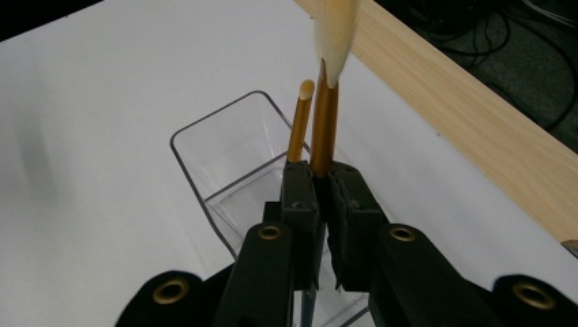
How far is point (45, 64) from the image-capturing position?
1.160ft

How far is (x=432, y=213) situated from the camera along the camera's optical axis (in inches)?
9.34

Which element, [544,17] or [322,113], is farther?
[544,17]

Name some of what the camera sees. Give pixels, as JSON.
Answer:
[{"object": "clear box", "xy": [205, 164]}]

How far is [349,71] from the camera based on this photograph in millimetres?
310

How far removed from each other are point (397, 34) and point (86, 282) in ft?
1.330

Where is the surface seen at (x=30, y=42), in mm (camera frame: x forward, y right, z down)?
(372, -326, -152)

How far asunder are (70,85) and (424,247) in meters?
0.405

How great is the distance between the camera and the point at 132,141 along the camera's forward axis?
0.962 ft

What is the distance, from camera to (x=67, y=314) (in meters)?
0.224

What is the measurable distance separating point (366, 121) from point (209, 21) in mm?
234

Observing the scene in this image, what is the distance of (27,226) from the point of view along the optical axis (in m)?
0.261

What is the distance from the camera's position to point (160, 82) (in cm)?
32.6

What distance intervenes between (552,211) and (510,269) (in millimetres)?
87

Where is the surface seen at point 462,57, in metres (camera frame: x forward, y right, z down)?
(1.324, 0.783, -0.475)

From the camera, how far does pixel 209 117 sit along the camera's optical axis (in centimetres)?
16.8

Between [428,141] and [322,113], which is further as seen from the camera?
[428,141]

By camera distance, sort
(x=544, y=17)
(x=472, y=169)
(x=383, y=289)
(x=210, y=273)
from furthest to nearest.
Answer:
(x=544, y=17)
(x=472, y=169)
(x=210, y=273)
(x=383, y=289)
